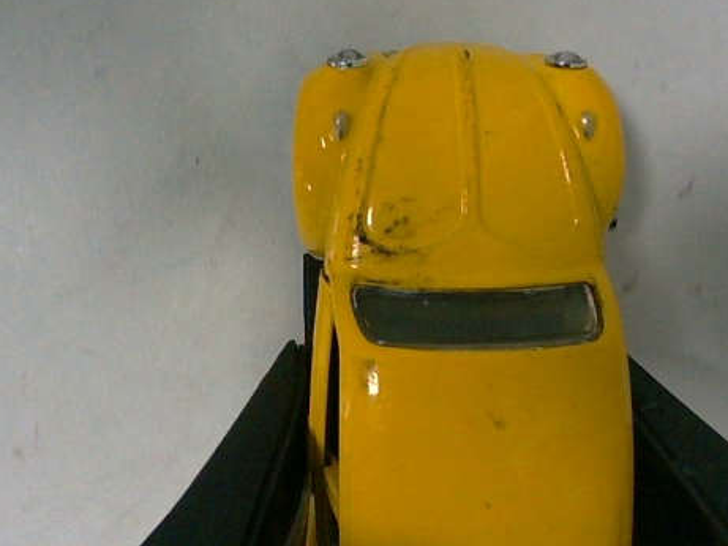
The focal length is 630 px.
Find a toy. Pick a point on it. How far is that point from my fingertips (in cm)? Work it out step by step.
Where the fingertips would meet: at (416, 355), depth: about 10.0 cm
Toy: at (458, 166), depth: about 8.0 cm
Forward = object depth - fingertip depth = 8.0 - 10.0 = -2.0 cm
Right of the fingertips: about 0.4 cm
Down from the fingertips: about -2.9 cm
Total distance = sqrt(forward^2 + right^2 + down^2) = sqrt((-2.0)^2 + 0.4^2 + (-2.9)^2) = 3.5 cm
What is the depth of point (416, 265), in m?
0.078
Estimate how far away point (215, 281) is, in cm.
10.8
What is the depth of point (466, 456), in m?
0.069
